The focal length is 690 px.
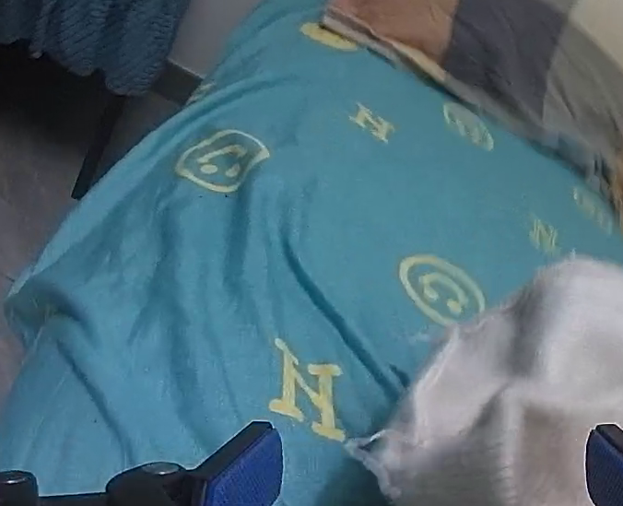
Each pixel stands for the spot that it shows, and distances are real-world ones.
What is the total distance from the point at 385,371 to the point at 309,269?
8.5 centimetres

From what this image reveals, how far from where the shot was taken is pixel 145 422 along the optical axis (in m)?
0.303

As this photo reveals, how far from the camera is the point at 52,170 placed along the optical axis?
3.412ft

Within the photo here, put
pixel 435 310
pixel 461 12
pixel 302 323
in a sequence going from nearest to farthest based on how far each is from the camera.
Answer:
pixel 302 323
pixel 435 310
pixel 461 12

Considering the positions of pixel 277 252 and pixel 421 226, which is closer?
pixel 277 252

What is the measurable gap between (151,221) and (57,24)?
0.539m

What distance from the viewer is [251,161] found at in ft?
1.655

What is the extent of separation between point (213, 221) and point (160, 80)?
3.163 feet

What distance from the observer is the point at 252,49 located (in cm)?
72.5

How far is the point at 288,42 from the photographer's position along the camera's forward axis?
2.416ft

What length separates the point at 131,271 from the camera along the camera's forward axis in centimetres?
39.5

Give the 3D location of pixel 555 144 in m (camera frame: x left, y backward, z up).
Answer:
(-0.330, -0.895, 0.152)

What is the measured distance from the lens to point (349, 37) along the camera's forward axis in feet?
2.709

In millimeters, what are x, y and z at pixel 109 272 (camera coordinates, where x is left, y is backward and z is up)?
(121, -398, -11)

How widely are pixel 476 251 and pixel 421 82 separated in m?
0.345

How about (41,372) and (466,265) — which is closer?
(41,372)

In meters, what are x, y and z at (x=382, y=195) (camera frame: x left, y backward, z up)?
(-0.057, -0.558, 0.046)

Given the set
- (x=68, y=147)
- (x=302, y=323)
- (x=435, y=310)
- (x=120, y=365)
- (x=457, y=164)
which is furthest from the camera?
(x=68, y=147)

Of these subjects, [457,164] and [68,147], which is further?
[68,147]

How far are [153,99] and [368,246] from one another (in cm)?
93.1

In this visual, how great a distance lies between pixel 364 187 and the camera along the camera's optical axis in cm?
55.3

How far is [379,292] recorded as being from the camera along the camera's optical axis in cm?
45.4

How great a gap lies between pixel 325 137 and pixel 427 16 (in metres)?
0.377
